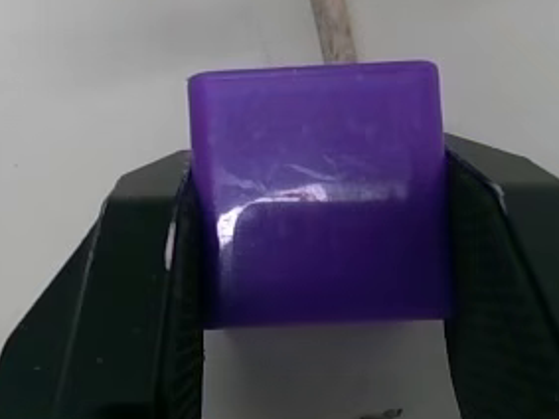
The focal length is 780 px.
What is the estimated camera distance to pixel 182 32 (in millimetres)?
116

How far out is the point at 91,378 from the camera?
62mm

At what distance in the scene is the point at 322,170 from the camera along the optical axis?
0.278 ft

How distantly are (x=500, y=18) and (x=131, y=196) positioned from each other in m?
0.07

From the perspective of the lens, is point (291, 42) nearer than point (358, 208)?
No

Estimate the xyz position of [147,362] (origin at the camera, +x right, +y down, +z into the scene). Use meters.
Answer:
(-0.011, 0.012, 0.063)

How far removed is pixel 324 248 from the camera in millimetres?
84

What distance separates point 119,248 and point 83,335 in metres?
0.01

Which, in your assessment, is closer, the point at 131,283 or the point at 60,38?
the point at 131,283

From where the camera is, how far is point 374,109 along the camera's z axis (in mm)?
85

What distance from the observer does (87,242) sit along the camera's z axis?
75 millimetres

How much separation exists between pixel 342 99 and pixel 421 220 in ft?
0.05

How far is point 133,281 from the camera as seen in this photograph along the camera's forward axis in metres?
0.07

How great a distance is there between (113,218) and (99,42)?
0.05m

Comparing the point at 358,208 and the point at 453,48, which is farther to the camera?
the point at 453,48

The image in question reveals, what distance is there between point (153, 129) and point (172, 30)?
0.053 feet

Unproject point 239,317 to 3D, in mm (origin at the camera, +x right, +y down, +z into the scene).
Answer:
(-4, 11, 84)

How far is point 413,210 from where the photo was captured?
8.5 cm

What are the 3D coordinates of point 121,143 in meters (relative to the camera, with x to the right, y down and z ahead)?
(-0.023, -0.010, 0.113)

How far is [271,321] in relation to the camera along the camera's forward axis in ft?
0.28
